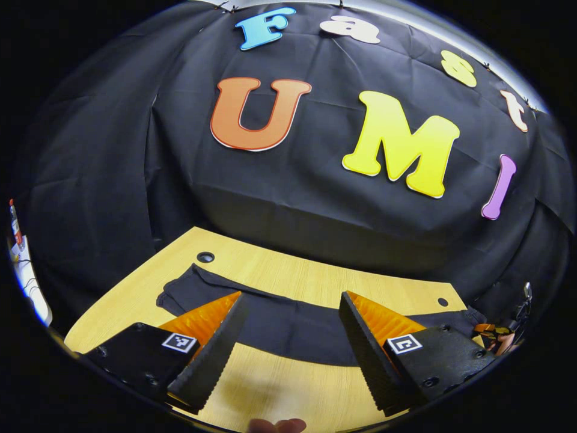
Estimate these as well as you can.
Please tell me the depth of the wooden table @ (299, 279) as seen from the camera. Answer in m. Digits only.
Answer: 0.526
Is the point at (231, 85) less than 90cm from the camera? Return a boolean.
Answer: True
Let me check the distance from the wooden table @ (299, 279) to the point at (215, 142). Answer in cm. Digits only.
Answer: 56.2
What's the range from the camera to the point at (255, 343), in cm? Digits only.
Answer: 28.4
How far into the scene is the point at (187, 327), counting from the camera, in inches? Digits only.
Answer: 3.3
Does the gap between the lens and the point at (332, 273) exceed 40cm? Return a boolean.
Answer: True
